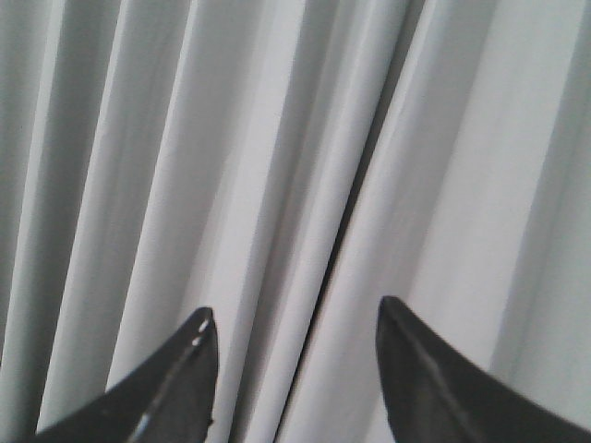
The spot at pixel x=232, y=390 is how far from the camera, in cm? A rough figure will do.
61 cm.
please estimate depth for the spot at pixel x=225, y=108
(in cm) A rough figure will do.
61 cm.
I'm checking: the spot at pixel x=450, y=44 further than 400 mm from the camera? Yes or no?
Yes.
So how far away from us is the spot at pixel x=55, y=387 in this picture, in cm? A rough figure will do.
65 cm.
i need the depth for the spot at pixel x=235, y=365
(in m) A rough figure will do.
0.60 m.
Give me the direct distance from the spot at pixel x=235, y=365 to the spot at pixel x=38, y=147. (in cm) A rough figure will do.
39 cm.
